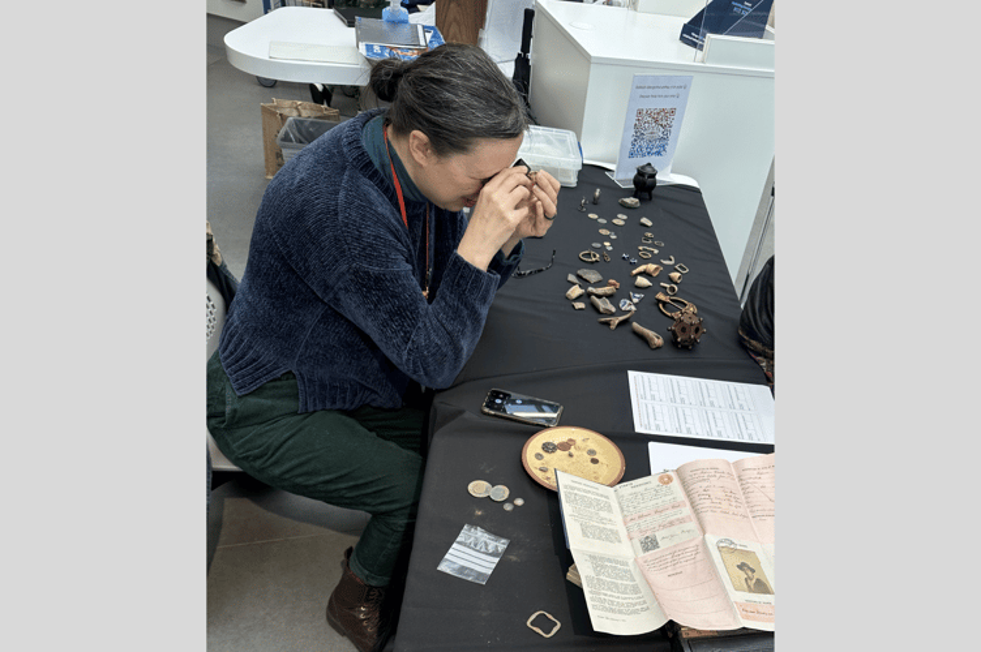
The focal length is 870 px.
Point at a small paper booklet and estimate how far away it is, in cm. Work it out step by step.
Position in the image: (676, 547)
Edges: (572, 549), (772, 541)
Size in the image = √((772 - 572)² + (549 - 541)²) = 200 px
True size ≈ 26.6 cm
Depth = focal length · true size / size in the image = 870 · 26.6 / 200 = 115.7 cm
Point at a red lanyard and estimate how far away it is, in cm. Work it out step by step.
Position in the image: (403, 211)
Edges: (382, 127), (428, 297)
Size in the image = √((428 - 382)² + (297 - 127)²) = 176 px
True size ≈ 31.9 cm
Depth = focal length · true size / size in the image = 870 · 31.9 / 176 = 157.7 cm
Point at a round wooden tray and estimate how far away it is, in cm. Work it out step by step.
Position in the image: (572, 457)
Edges: (522, 451), (625, 462)
Size in the image = √((625 - 522)² + (462 - 451)²) = 104 px
True size ≈ 16.1 cm
Depth = focal length · true size / size in the image = 870 · 16.1 / 104 = 134.7 cm
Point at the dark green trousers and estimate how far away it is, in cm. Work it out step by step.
Position in the image: (328, 459)
Edges: (208, 384), (414, 514)
Size in the image = √((414 - 208)² + (514 - 384)²) = 244 px
True size ≈ 46.2 cm
Depth = focal length · true size / size in the image = 870 · 46.2 / 244 = 164.7 cm
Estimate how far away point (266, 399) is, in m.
1.649
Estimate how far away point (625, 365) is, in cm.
161.8
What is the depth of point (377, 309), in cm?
143.9
